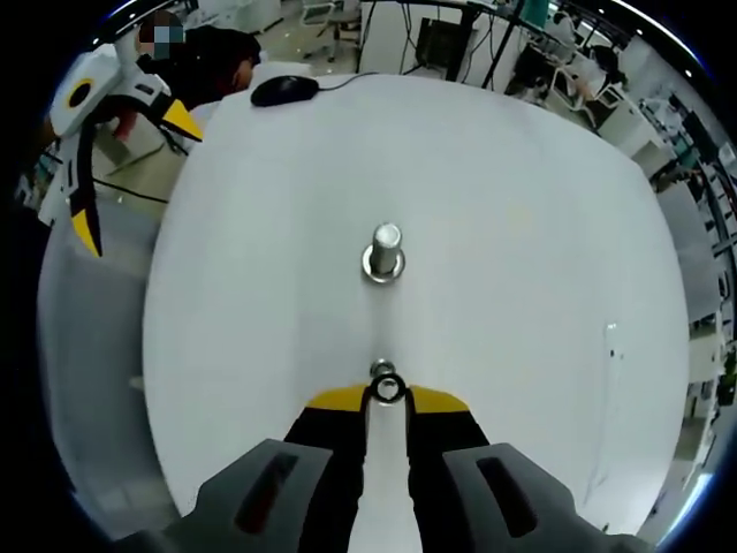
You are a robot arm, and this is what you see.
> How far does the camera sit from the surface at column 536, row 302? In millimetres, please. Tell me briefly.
Depth: 212 millimeters.
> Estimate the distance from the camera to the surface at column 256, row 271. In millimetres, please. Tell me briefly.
About 206 millimeters from the camera.
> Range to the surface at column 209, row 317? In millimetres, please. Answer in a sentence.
The camera is 191 millimeters from the surface at column 209, row 317.
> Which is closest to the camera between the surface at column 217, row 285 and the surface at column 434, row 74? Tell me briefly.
Closer: the surface at column 217, row 285
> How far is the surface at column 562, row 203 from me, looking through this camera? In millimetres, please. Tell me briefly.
255 millimeters.
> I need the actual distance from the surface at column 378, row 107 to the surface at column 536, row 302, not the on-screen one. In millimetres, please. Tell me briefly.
Roughly 314 millimeters.
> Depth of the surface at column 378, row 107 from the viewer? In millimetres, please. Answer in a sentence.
I'd estimate 277 millimeters.
